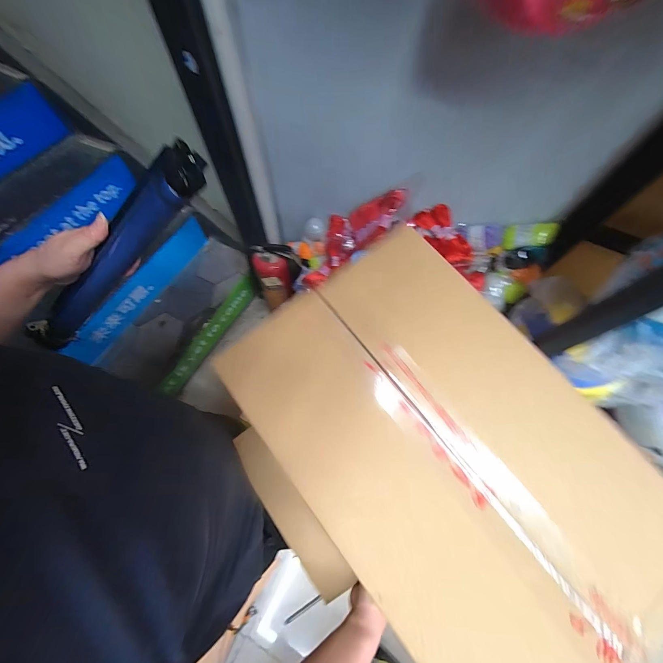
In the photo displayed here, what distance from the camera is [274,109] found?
68.0 cm

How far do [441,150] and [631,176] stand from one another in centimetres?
31.9

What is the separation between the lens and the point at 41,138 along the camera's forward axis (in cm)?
98.5

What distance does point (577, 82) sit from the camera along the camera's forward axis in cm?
42.4

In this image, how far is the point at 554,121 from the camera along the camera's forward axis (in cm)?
48.8

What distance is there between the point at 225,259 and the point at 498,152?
1.080m

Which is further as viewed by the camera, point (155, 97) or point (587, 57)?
point (155, 97)

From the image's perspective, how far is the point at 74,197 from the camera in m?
1.017

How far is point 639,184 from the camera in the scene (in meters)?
0.464

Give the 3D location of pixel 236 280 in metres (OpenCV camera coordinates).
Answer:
(-0.419, -0.226, 1.240)

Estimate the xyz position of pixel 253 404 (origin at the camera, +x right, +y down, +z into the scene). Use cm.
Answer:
(-5.8, 5.4, 20.9)

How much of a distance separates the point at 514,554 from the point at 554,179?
2.295 feet

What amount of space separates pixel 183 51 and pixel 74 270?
0.514 meters

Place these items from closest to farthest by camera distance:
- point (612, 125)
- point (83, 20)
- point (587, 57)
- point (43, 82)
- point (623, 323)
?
1. point (623, 323)
2. point (587, 57)
3. point (612, 125)
4. point (83, 20)
5. point (43, 82)

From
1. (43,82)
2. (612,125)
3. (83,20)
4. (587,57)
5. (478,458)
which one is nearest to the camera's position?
(478,458)

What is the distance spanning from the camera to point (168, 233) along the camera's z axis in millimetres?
1110

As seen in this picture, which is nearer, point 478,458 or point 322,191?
point 478,458

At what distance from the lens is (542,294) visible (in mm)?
536

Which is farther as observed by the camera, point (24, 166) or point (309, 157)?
point (24, 166)

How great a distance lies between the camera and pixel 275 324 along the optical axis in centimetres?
21.8

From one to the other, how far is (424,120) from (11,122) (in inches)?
53.15

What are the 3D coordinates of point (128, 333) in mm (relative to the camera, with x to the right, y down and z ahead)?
(-768, 8, 1064)

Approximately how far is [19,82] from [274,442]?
152.8 cm
